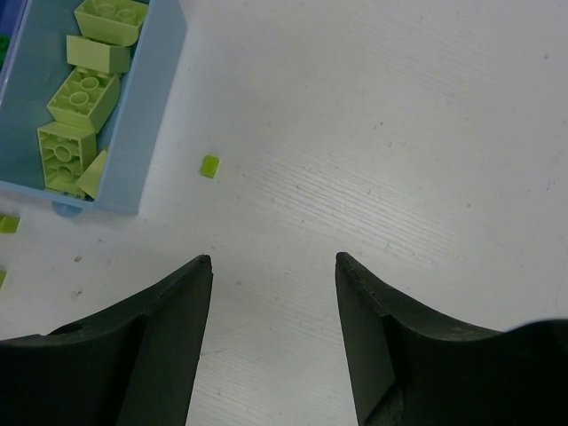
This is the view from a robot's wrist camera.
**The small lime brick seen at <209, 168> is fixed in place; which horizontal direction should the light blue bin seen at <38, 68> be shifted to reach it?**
Right

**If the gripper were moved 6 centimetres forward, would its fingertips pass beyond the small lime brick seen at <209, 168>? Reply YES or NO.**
NO

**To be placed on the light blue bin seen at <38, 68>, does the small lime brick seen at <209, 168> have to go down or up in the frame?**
Up

